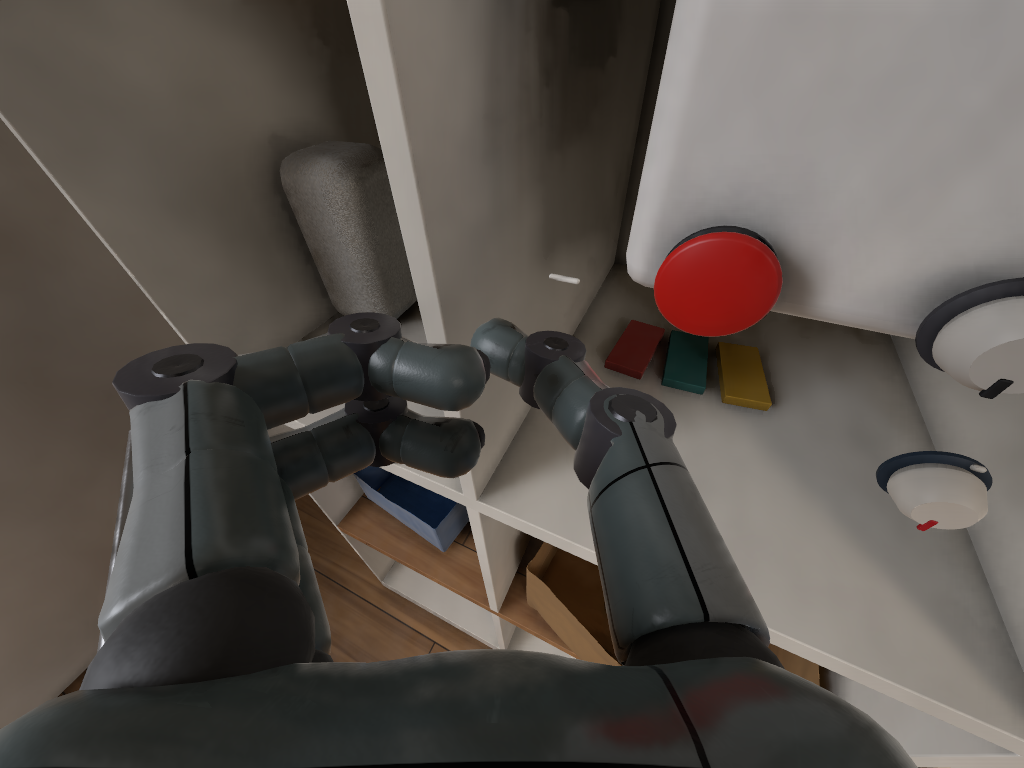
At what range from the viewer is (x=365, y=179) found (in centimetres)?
52.8

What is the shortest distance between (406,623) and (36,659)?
0.964m

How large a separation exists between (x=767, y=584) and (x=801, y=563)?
4.8 centimetres

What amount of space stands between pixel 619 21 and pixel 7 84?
1.945 feet

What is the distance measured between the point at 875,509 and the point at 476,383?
0.556 meters

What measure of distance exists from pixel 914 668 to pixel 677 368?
37.9cm

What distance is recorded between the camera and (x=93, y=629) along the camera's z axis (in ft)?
3.611

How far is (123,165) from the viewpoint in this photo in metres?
0.411

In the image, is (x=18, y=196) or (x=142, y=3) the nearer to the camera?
(x=142, y=3)

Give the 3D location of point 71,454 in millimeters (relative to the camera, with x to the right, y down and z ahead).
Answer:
(-1124, 180, 947)

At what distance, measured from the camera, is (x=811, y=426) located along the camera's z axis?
0.505m

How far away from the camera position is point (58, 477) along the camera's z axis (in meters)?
0.937

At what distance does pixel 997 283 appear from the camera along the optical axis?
6.78 inches

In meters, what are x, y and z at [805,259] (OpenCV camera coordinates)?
(0.168, -0.071, 0.212)

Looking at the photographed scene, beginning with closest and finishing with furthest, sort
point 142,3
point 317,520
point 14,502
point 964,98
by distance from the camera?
point 964,98 → point 142,3 → point 14,502 → point 317,520

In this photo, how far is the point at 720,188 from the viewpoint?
0.208 m

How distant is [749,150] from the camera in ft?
0.630

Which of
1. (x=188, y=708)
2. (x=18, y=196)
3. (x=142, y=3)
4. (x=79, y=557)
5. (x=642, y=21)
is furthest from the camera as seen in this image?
(x=79, y=557)

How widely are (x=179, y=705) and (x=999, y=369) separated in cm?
28.8

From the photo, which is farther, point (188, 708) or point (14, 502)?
point (14, 502)

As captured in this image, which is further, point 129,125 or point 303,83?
point 303,83

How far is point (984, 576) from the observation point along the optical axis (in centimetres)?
36.8

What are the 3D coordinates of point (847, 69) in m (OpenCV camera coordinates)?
(0.146, -0.137, 0.161)
